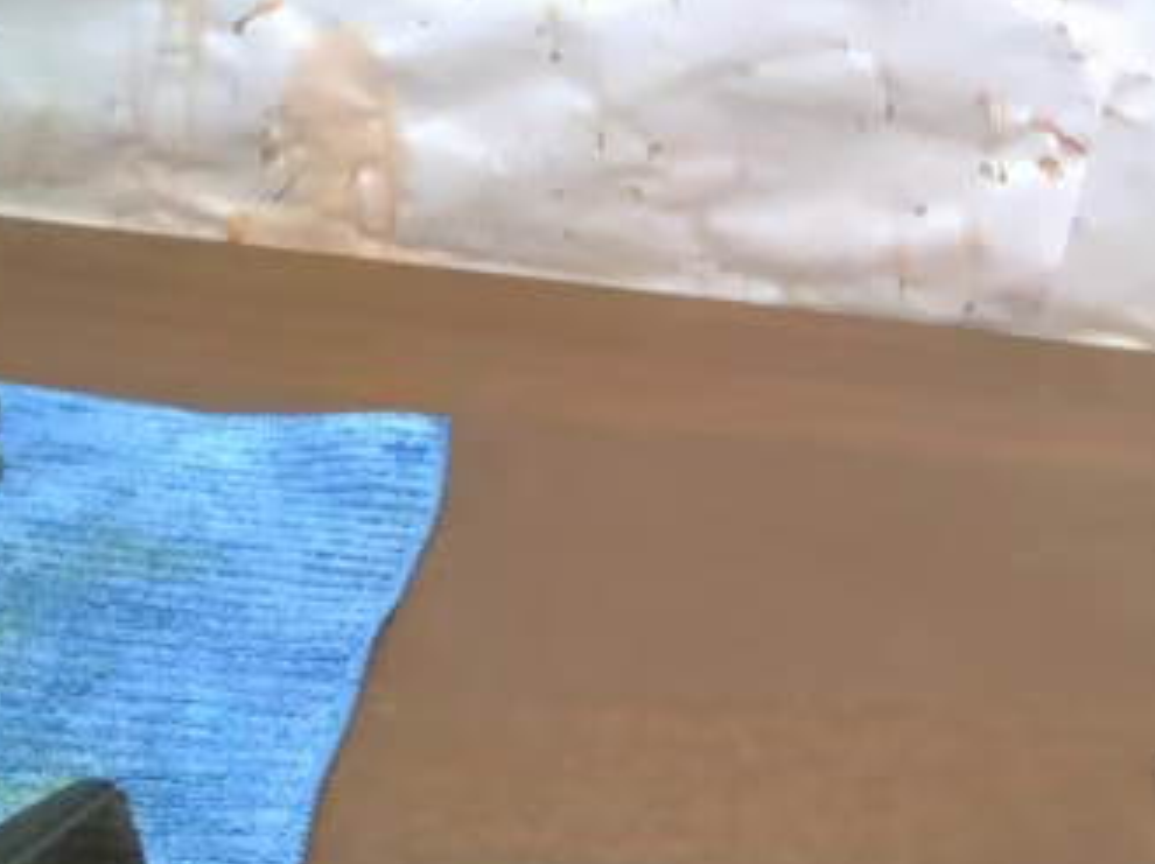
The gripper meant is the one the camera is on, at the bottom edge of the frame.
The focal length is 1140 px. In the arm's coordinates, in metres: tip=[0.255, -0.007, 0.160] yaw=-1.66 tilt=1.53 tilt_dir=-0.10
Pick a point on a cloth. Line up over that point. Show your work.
Cloth: at (120, 624)
Where the gripper would land: below the picture
Error right in the picture ≈ -0.150 m
Error up in the picture ≈ 0.191 m
Picture right, in the arm's axes = (cos(yaw), sin(yaw)) = (cos(-1.66), sin(-1.66)) = (-0.089, -0.996)
Picture up, in the arm's axes = (-sin(yaw), cos(yaw)) = (0.996, -0.089)
Move = error right × picture right + error up × picture up = -0.150 × (-0.089, -0.996) + 0.191 × (0.996, -0.089) = (0.204, 0.132) m
New position = tip + move = (0.255, -0.007) + (0.204, 0.132) = (0.459, 0.125) m
Distance to move = √(0.204² + 0.132²) = 0.243 m
Lined up already (within 0.02 m)? 0.243 ≥ 0.02, so no
